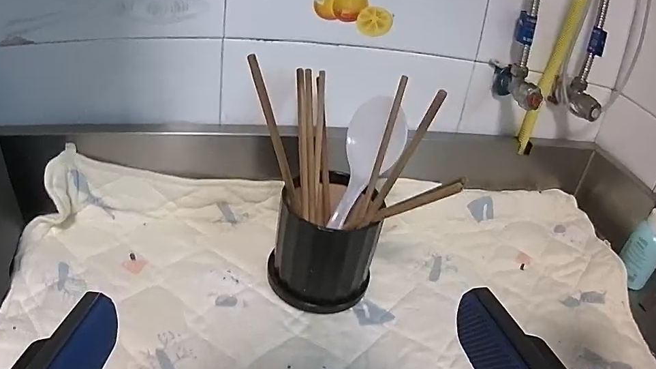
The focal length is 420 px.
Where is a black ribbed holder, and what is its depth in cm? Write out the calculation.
Position in the image: (319, 268)
Endpoints: (275, 246), (369, 267)
Size in the image = sqrt((369 - 275)**2 + (267 - 246)**2) = 96 px
Physical size ~ 9.6 cm
Depth = focal length * physical size / size in the image = 420 * 9.6 / 96 = 42.0 cm
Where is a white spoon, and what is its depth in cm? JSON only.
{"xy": [369, 120], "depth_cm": 44.5}
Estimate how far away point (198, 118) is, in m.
0.508
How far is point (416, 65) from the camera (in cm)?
50.9
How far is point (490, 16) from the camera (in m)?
0.483
